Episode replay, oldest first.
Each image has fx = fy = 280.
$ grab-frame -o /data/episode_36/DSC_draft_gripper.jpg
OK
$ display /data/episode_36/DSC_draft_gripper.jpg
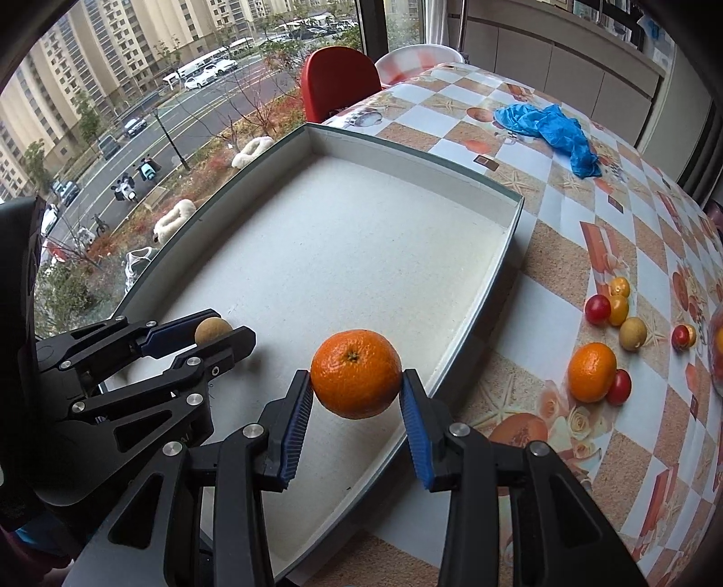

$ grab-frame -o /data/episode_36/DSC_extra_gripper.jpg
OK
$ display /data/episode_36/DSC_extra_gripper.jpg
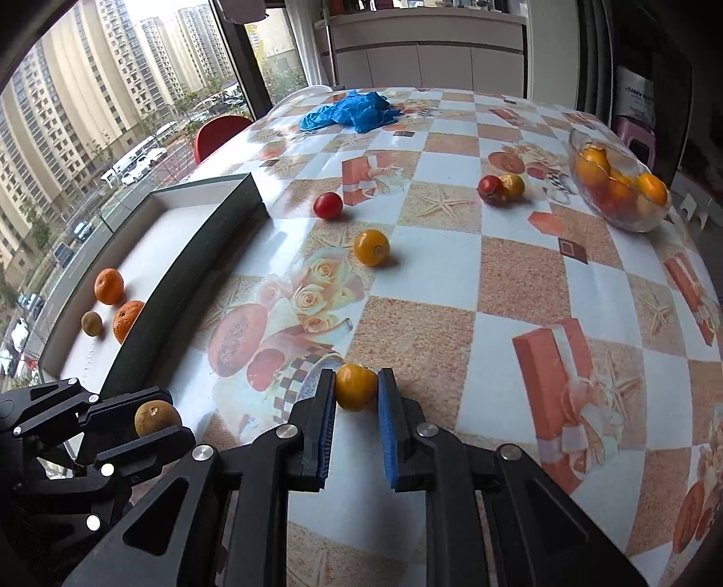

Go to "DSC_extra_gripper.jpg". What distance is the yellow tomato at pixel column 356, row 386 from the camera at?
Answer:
Roughly 112 mm.
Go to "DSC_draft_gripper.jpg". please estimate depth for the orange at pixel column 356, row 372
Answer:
The orange at pixel column 356, row 372 sits about 103 mm away.
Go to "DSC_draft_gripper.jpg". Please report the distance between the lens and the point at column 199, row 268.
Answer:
About 203 mm.
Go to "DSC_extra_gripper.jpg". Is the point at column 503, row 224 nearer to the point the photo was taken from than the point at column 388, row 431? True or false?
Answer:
false
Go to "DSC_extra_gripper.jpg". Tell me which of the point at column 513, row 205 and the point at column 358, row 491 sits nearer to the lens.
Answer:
It looks like the point at column 358, row 491 is nearer.
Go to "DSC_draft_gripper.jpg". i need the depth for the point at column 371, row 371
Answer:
Estimated at 104 mm.
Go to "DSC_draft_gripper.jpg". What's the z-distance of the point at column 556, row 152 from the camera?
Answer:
240 mm from the camera.
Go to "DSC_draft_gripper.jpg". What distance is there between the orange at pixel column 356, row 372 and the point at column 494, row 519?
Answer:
Roughly 72 mm in a straight line.
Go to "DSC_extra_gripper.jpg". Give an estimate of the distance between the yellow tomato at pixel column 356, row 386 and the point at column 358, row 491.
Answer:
That's roughly 51 mm.
